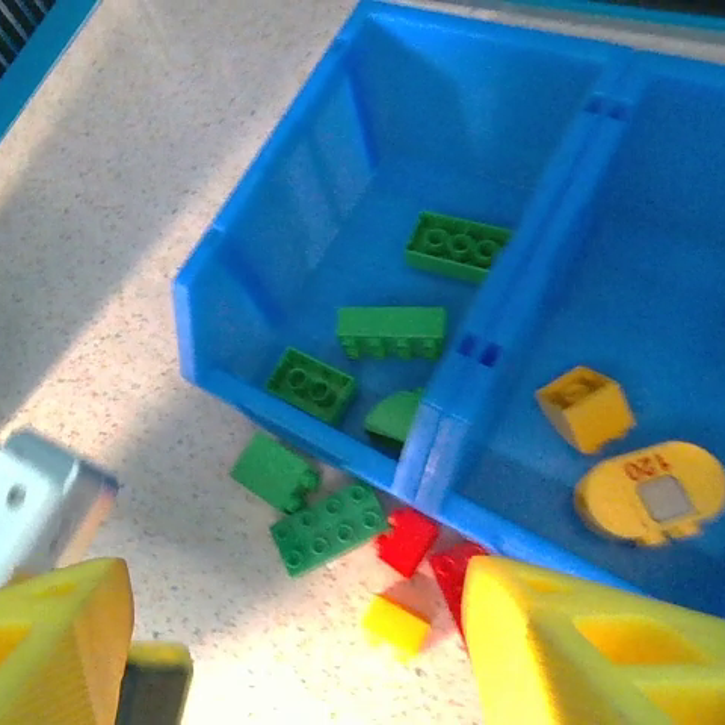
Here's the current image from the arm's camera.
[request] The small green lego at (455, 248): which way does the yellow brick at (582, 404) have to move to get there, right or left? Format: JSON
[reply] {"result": "left"}
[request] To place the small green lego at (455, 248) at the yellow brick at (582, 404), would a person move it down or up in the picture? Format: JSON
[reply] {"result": "down"}
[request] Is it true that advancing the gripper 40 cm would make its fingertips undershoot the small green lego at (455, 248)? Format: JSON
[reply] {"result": false}
